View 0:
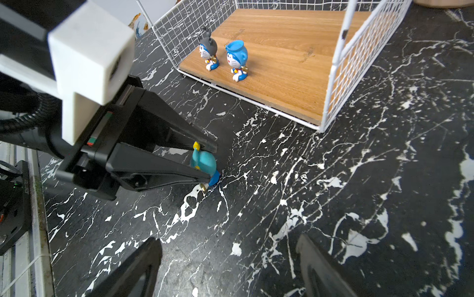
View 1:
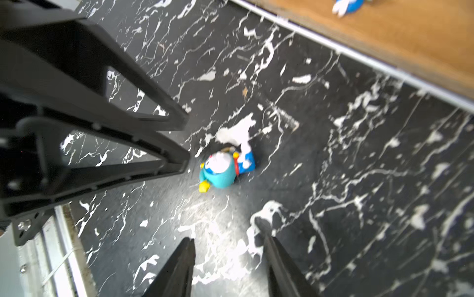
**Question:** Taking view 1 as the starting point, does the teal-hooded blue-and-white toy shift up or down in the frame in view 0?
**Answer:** up

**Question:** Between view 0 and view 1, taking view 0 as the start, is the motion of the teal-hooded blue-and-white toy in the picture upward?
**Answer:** no

